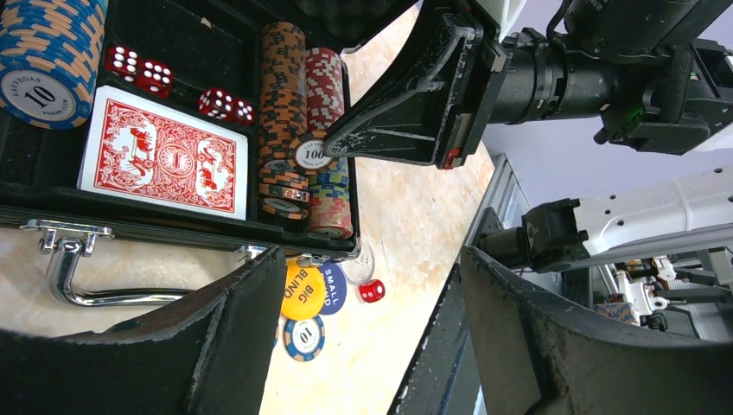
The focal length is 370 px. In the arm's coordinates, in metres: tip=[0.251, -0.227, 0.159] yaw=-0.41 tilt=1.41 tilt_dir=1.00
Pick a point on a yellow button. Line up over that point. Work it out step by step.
Yellow button: pixel (303, 297)
Going straight down, the gripper lands at: (211, 309)
Offset right in the image ≈ 0.071 m
Offset up in the image ≈ 0.021 m
Image right, in the arm's axes = (cos(yaw), sin(yaw)) = (cos(-0.41), sin(-0.41)) = (0.917, -0.399)
Image up, in the arm's axes = (-sin(yaw), cos(yaw)) = (0.399, 0.917)
Move = offset right · image right + offset up · image up = 0.071 · (0.917, -0.399) + 0.021 · (0.399, 0.917) = (0.073, -0.009) m
New position = tip + move = (0.251, -0.227) + (0.073, -0.009) = (0.324, -0.236) m
Distance to move = √(0.073² + (-0.009)²) = 0.074 m
Lined up before moving (within 0.02 m)? 0.074 ≥ 0.02, so no
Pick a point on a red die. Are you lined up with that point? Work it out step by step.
Red die: pixel (154, 79)
Going straight down, the gripper lands at: (211, 309)
Offset right in the image ≈ -0.076 m
Offset up in the image ≈ 0.123 m
Image right, in the arm's axes = (cos(yaw), sin(yaw)) = (cos(-0.41), sin(-0.41)) = (0.917, -0.399)
Image up, in the arm's axes = (-sin(yaw), cos(yaw)) = (0.399, 0.917)
Move = offset right · image right + offset up · image up = -0.076 · (0.917, -0.399) + 0.123 · (0.399, 0.917) = (-0.021, 0.143) m
New position = tip + move = (0.251, -0.227) + (-0.021, 0.143) = (0.230, -0.084) m
Distance to move = √((-0.021)² + 0.143²) = 0.145 m
Lined up (within 0.02 m)? 0.145 ≥ 0.02, so no
